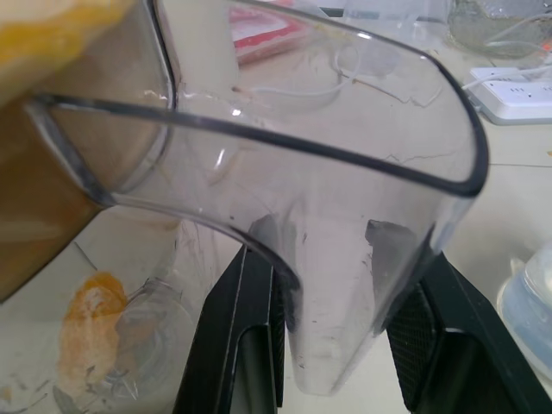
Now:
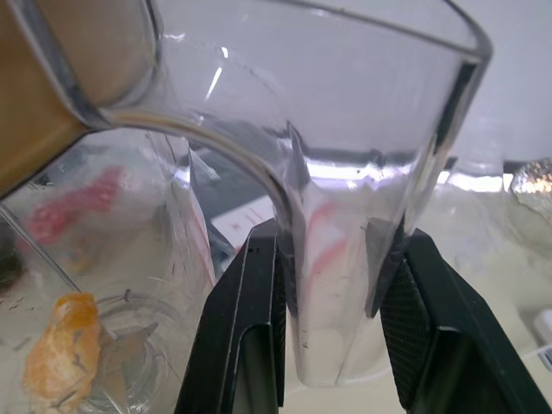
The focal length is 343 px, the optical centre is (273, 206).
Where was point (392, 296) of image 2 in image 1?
on the gripper
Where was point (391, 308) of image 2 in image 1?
on the gripper
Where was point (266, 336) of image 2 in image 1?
on the gripper
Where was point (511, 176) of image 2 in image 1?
out of view
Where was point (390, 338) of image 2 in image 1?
on the gripper
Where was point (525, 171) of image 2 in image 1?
out of view
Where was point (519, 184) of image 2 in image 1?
out of view
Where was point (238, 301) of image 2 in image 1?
on the gripper
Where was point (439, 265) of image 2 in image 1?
on the gripper
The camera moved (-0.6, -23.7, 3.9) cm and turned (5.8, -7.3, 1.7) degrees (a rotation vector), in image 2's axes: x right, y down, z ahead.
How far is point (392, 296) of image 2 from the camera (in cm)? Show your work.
Same point in image 1: it moves with the camera, so can't triangulate
Estimated depth ≈ 7.0 cm
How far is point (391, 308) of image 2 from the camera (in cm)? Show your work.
Same point in image 1: it moves with the camera, so can't triangulate
Estimated depth ≈ 7.0 cm
